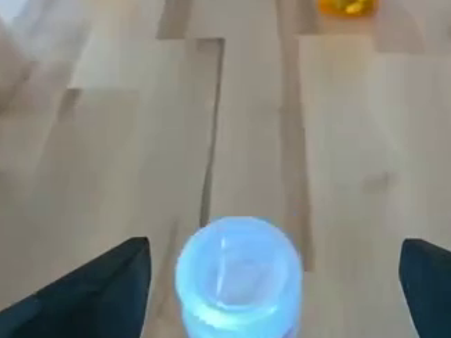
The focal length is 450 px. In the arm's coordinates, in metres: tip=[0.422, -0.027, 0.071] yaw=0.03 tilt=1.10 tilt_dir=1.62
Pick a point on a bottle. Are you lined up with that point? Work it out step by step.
Bottle: pixel (237, 292)
Spot straight below the gripper: (277, 287)
Gap right in the picture ~ -0.011 m
Gap up in the picture ~ -0.002 m
Picture right, in the arm's axes = (cos(yaw), sin(yaw)) = (cos(0.03), sin(0.03)) = (1.000, 0.030)
Picture up, in the arm's axes = (-sin(yaw), cos(yaw)) = (-0.030, 1.000)
Move = gap right * picture right + gap up * picture up = -0.011 * (1.000, 0.030) + (-0.002) * (-0.030, 1.000) = (-0.011, -0.002) m
Goal = tip + move = (0.422, -0.027) + (-0.011, -0.002) = (0.411, -0.029) m
Length of the move = sqrt((-0.011)**2 + (-0.002)**2) = 0.011 m
Lined up (within 0.02 m)? 0.011 < 0.02, so yes
